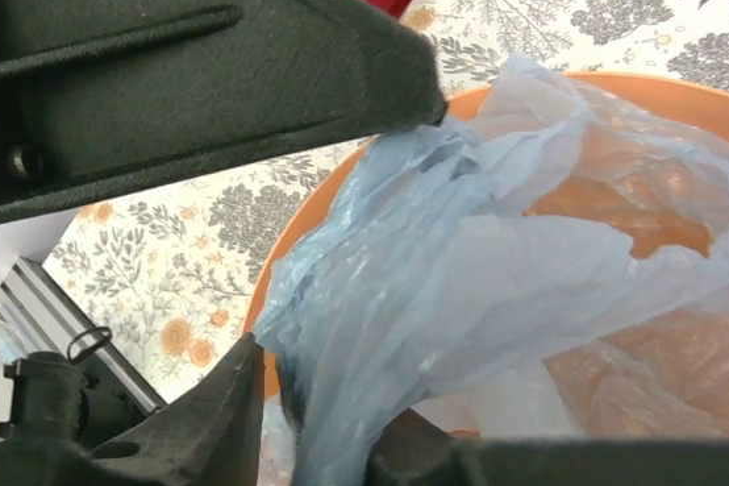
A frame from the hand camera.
Looking through the camera, the bag seen at x=454, y=298 is about 0.10m away.
To be in line with the bag seen at x=454, y=298, the fingertips should slide 0.03m to the right.
